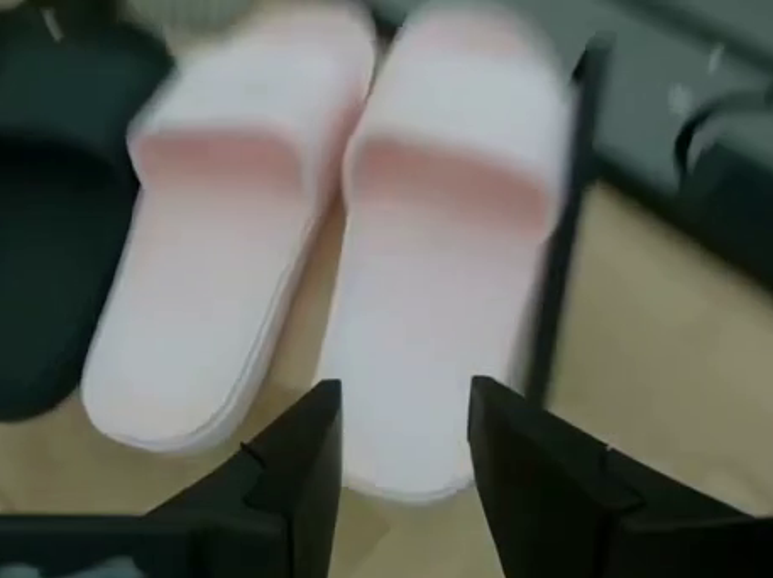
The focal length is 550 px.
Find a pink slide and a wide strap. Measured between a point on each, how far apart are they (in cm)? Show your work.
Pink slide: at (241, 129), depth ≈ 23.4 cm
Wide strap: at (481, 107), depth ≈ 23.3 cm
Offset in the image plane ≈ 10.3 cm
Depth offset = 23.4 - 23.3 = 0.1 cm
Total distance = √(offset in the image plane² + depth offset²) = √(10.3² + 0.1²) = 10.3 cm
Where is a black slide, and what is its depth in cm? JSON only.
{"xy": [71, 85], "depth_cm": 26.1}
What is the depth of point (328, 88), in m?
0.247
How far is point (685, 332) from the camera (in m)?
0.379
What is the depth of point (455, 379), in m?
0.216
